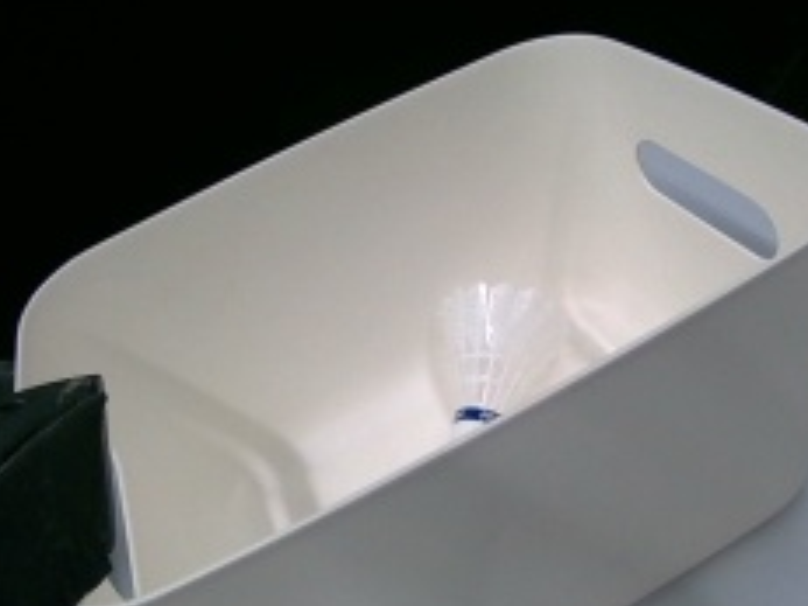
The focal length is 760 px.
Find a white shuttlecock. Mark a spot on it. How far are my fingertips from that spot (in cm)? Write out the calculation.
Where the fingertips would meet: at (464, 387), depth ~ 11.2 cm
White shuttlecock: at (501, 317), depth ~ 40.7 cm
Forward = object depth - fingertip depth = 40.7 - 11.2 = 29.5 cm
Right of the fingertips ~ 4.3 cm
Down from the fingertips ~ -2.0 cm
Total distance = sqrt(forward**2 + right**2 + down**2) = sqrt(29.5**2 + 4.3**2 + (-2.0)**2) = 29.9 cm
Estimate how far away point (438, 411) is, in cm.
39.2
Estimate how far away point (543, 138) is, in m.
0.36
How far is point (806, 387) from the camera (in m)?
0.24
